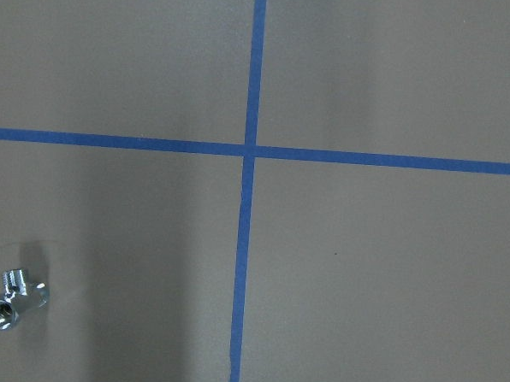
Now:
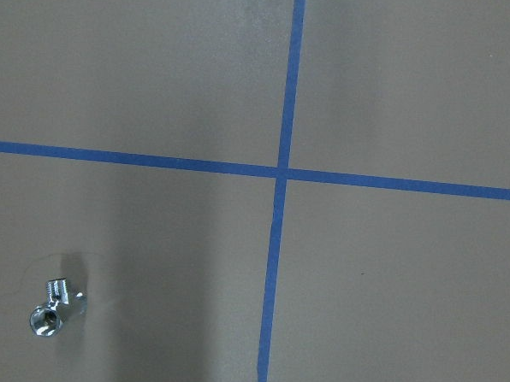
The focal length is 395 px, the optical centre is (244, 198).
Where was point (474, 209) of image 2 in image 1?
[451, 183]
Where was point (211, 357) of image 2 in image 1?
[182, 345]
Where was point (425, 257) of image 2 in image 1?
[401, 234]
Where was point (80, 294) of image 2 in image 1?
[41, 284]
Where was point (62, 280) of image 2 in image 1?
[19, 270]
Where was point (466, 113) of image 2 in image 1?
[441, 82]
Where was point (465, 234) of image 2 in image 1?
[442, 209]
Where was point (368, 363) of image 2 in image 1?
[344, 346]
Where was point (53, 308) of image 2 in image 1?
[8, 299]
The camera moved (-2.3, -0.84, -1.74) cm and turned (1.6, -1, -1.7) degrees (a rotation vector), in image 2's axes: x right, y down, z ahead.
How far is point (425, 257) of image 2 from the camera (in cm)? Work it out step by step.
Match in image 1: (401, 234)
Lens distortion: small
With the camera's turn undone = (401, 234) rotated by (-1.6, 1, 1.7) degrees = (408, 250)
Disparity in x = 408 - 425 = -17 px
Pixels from centre = 408 - 244 = 164 px
Depth = (focal length · move right - pixels from centre · move ahead) / disparity = (395 · (-2.3) - 164 · (-1.74)) / (-17) = (-908.5 - (-285.36)) / (-17) = -623.14 / (-17) = 36.7 cm
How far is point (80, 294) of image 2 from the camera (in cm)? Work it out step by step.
Match in image 1: (41, 284)
Lens distortion: small
With the camera's turn undone = (41, 284) rotated by (-1.6, 1, 1.7) degrees = (46, 289)
Disparity in x = 46 - 80 = -34 px
Pixels from centre = 46 - 244 = -198 px
Depth = (focal length · move right - pixels from centre · move ahead) / disparity = (395 · (-2.3) - (-198) · (-1.74)) / (-34) = (-908.5 - 344.52) / (-34) = -1253.02 / (-34) = 36.9 cm
